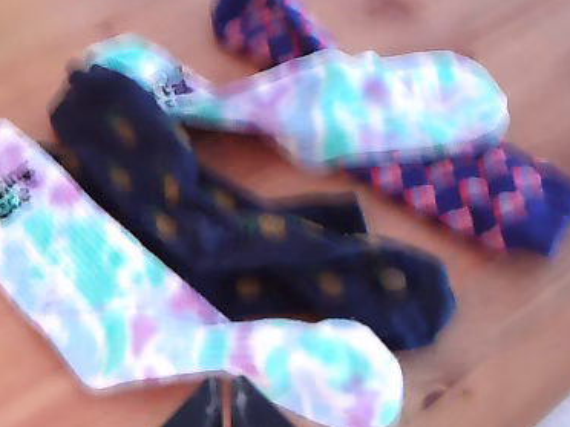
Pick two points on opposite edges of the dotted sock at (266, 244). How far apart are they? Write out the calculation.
Actual size ≈ 25.8 cm
Edge pixels: (52, 127), (436, 338)
Apparent size = √((436 − 52)² + (338 − 127)²) = 438 px
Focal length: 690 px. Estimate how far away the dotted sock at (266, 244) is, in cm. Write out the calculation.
Distance = focal length × actual size ÷ apparent size = 690 × 25.8 ÷ 438 = 40.6 cm
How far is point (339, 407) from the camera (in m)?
0.353
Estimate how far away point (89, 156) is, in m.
0.413
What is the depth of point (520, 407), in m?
0.389
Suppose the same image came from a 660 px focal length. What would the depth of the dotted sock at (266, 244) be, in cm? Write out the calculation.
Distance = focal length × actual size ÷ apparent size = 660 × 25.8 ÷ 438 = 38.9 cm
